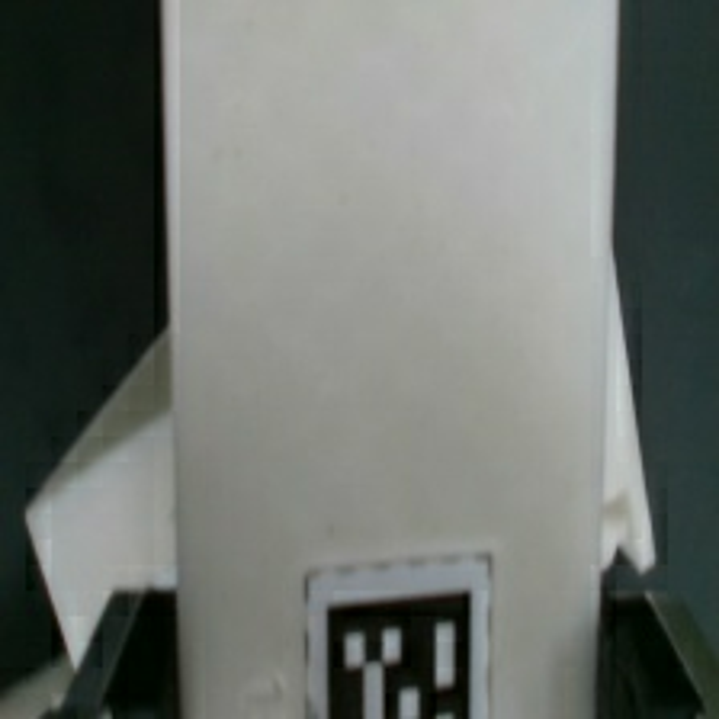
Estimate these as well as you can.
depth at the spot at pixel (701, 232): 9.9 inches
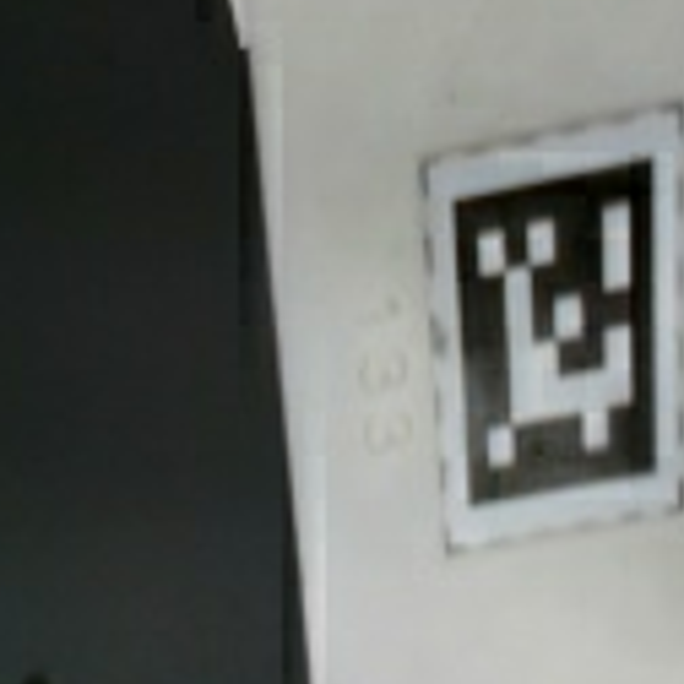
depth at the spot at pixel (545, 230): 3.3 inches
